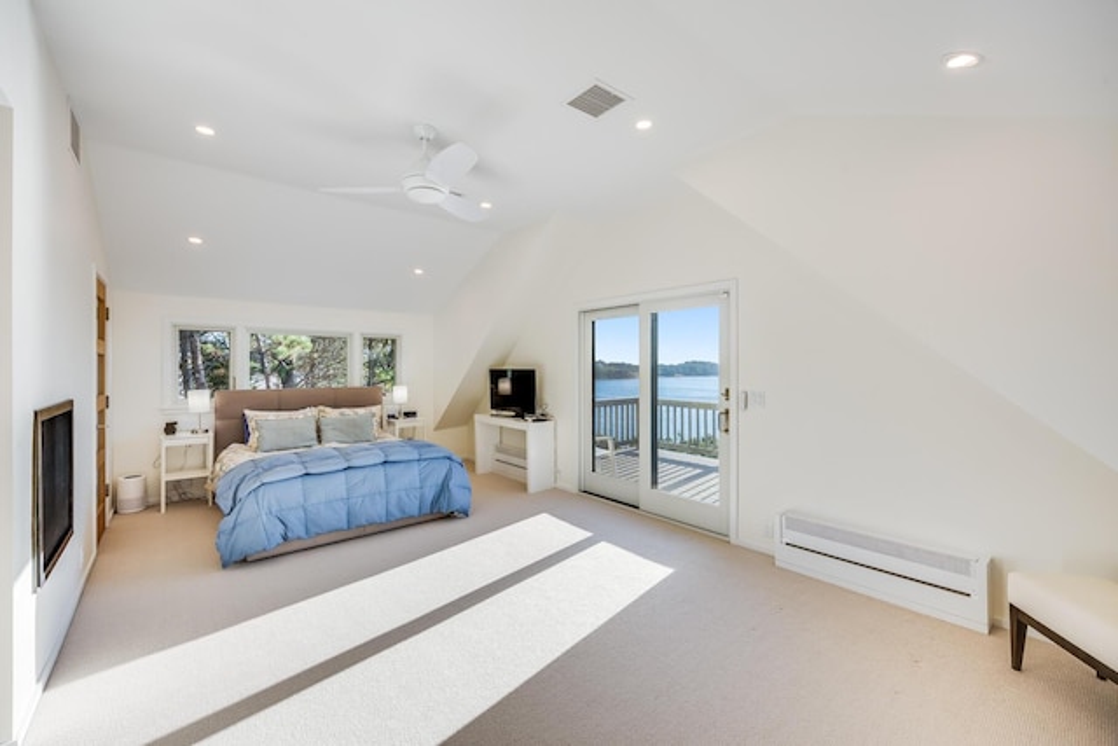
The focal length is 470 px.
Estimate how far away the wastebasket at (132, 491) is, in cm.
448.8
